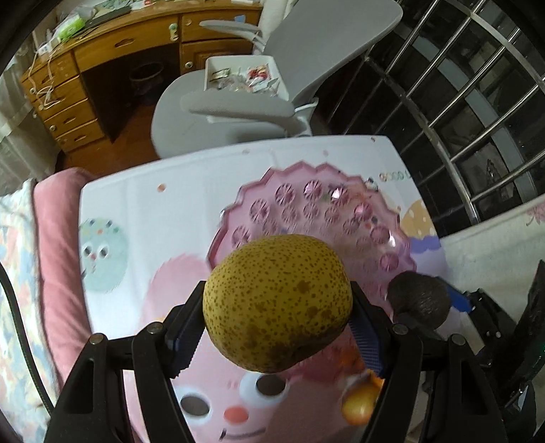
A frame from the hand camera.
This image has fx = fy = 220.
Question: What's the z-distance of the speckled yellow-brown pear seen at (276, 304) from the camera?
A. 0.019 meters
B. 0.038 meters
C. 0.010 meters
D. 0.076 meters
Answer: D. 0.076 meters

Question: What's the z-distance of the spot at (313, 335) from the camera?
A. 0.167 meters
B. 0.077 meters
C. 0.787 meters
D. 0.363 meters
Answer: B. 0.077 meters

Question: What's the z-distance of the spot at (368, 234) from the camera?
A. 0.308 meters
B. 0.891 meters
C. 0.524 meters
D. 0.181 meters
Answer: A. 0.308 meters

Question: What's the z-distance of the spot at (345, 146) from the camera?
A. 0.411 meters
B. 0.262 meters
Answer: A. 0.411 meters

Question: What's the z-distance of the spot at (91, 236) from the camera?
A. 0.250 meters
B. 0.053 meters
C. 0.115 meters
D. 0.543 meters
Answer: A. 0.250 meters

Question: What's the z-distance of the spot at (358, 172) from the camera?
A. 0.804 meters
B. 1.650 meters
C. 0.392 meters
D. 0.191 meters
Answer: C. 0.392 meters

